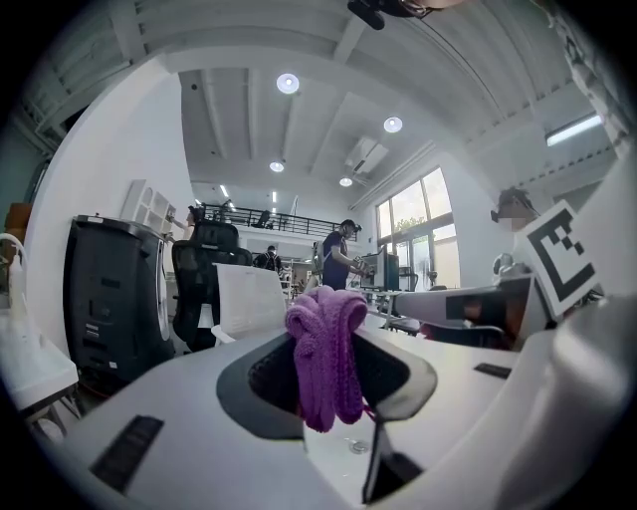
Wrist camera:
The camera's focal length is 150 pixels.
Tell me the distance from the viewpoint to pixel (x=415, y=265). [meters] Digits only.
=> 4.18
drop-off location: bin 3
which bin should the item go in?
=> bin 3
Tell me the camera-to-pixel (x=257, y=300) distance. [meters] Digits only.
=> 0.85
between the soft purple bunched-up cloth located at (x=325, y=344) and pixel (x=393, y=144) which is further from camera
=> pixel (x=393, y=144)
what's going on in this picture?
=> a fisheye view shows a purple knitted-looking cloth at a gripper's jaws, with a person standing at a desk and chairs in the white room behind.
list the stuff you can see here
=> a purple cloth, a gripper, office chairs, a large black appliance-like box, people, windows, ceiling lights and a black and white square marker.
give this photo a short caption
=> a gripper holding a fuzzy purple cloth in a bright, high-ceilinged workspace.
